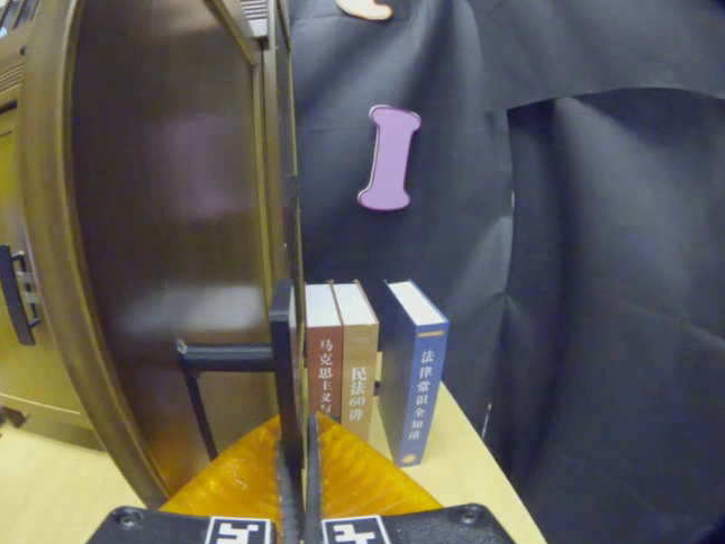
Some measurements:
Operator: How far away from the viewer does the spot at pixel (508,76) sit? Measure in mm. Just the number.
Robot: 755
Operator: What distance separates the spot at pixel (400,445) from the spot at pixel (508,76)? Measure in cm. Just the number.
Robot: 96
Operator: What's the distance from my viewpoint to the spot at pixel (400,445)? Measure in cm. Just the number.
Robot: 45
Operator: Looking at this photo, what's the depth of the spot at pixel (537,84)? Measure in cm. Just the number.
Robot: 66
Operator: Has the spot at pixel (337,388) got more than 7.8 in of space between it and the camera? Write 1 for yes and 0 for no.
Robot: 1
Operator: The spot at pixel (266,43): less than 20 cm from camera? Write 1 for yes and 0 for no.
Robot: 0
